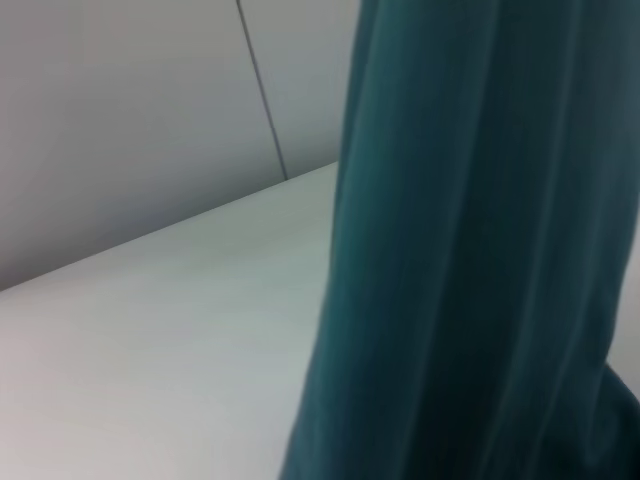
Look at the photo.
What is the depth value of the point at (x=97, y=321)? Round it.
The depth is 48cm.
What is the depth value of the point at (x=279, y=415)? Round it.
The depth is 33cm.
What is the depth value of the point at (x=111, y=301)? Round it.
The depth is 50cm.
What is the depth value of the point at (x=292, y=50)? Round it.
The depth is 65cm.
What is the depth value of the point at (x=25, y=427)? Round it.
The depth is 37cm.
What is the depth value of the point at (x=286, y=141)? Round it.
The depth is 69cm.
